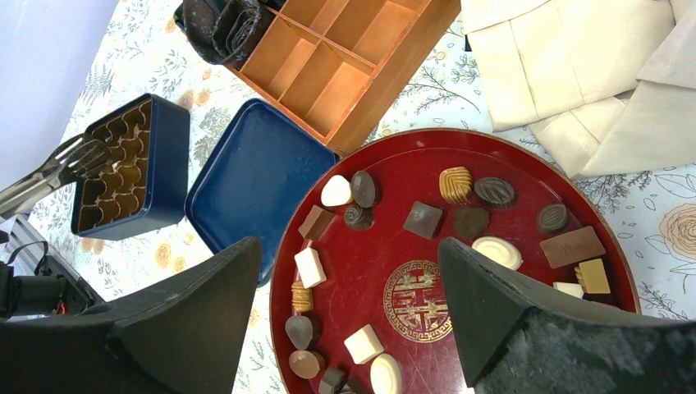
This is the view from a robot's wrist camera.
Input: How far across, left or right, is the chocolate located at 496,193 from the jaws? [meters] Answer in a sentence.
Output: The arm's lateral step to align the jaws with the chocolate located at 496,193 is 0.119 meters to the right.
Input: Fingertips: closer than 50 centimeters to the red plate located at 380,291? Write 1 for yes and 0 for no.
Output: 1
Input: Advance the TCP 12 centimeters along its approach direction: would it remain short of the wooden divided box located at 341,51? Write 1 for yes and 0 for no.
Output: 1
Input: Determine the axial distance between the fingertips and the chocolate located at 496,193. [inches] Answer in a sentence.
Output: The approach depth from the fingertips to the chocolate located at 496,193 is about 4.2 inches.
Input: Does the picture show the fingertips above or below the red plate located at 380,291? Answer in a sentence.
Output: The fingertips appear above the red plate located at 380,291 in the picture.
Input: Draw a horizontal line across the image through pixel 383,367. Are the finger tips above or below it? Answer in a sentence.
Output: The finger tips appear above pixel 383,367 in the image.
